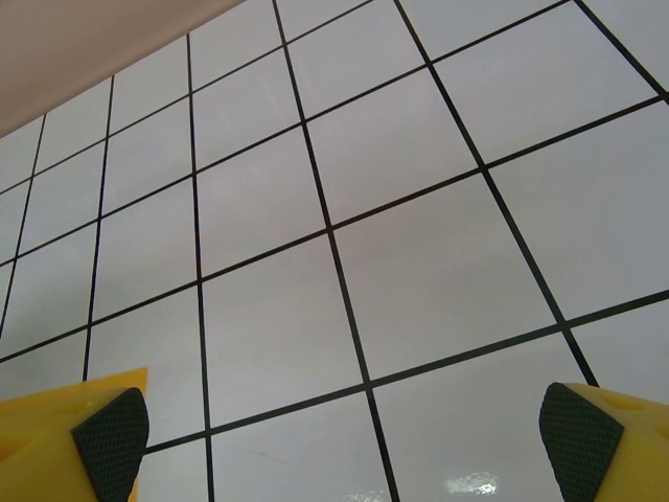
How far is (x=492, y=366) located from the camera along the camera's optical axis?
0.651 ft

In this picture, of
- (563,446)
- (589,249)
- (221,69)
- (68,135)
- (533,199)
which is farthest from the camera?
(68,135)

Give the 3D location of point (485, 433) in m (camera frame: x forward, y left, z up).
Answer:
(0.188, -0.069, -0.082)

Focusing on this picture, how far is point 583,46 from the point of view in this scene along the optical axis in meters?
0.253

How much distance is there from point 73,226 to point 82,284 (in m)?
0.069

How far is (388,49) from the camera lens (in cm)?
31.4

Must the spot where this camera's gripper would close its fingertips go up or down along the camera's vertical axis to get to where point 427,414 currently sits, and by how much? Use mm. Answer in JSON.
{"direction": "down", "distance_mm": 43}

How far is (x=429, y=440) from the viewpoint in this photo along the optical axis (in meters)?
0.195

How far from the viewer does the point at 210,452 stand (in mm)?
233

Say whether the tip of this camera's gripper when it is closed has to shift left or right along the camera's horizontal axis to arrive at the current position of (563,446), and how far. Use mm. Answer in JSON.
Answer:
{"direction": "right", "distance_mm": 45}

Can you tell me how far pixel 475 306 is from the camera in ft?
0.698

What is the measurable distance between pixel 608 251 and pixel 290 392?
0.591 feet

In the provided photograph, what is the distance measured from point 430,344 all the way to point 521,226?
0.264 ft

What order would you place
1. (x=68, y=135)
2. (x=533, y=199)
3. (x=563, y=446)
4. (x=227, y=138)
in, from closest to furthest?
(x=563, y=446)
(x=533, y=199)
(x=227, y=138)
(x=68, y=135)

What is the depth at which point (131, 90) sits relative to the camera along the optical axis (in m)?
0.428

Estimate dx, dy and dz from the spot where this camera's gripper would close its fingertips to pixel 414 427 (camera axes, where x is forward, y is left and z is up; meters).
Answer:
(0.107, -0.037, -0.049)

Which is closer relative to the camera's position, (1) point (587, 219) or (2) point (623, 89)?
(1) point (587, 219)

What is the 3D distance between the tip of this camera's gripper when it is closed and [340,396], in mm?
132

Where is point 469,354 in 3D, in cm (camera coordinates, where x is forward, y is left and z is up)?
(20.5, -6.7, -4.9)

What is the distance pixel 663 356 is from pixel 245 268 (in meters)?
0.228

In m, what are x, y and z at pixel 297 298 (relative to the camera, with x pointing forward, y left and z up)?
(0.253, 0.022, -0.026)

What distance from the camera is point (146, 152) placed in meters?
0.373

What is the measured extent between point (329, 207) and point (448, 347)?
0.118 meters

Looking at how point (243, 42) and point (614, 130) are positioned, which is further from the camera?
point (243, 42)

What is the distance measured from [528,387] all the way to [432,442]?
0.052m

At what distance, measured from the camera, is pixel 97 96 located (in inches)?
17.65
